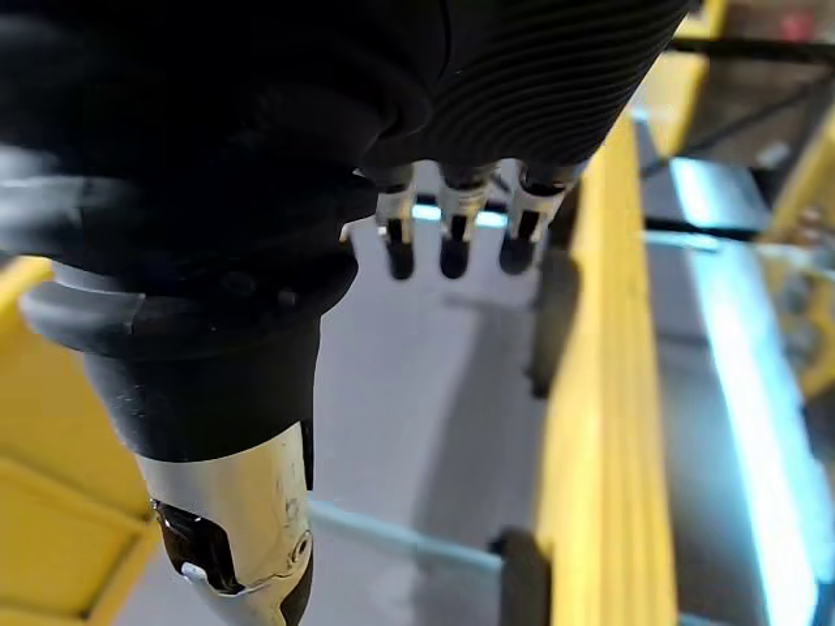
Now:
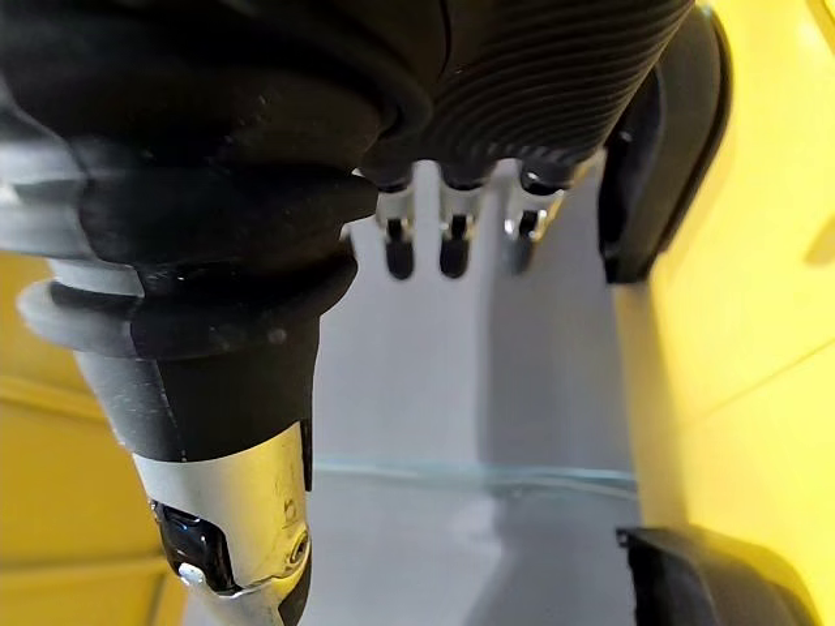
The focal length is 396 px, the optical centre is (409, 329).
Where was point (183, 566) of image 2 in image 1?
on the gripper
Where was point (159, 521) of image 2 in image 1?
on the gripper
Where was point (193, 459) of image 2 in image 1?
on the gripper
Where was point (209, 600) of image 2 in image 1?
on the gripper
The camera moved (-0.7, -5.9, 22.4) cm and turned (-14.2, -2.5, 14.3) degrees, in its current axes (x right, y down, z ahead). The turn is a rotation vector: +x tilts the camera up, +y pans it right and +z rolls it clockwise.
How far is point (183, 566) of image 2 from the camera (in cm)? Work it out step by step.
Same point in image 1: it moves with the camera, so can't triangulate
Depth: about 7.9 cm
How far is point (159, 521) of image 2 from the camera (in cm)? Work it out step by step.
Same point in image 1: it moves with the camera, so can't triangulate
Depth: about 7.8 cm
